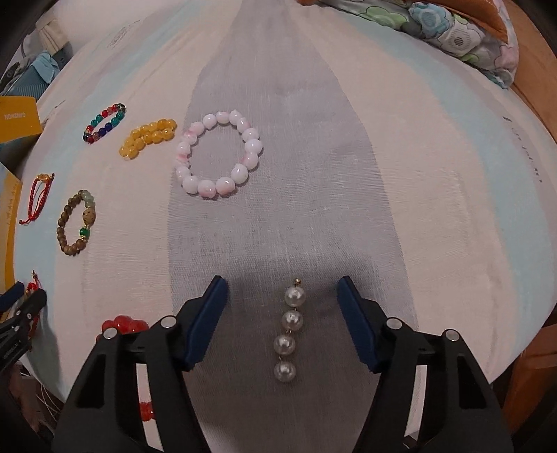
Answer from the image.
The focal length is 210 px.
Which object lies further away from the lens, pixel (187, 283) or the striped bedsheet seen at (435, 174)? The striped bedsheet seen at (435, 174) is deeper.
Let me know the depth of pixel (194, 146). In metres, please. Close to 0.143 m.
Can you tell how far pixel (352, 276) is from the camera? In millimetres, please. That's 115 mm.
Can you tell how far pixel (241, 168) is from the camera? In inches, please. Estimated at 5.1 in.
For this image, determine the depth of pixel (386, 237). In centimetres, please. I'd say 12.3 cm.
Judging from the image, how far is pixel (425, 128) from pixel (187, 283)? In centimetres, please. About 23.6 cm.
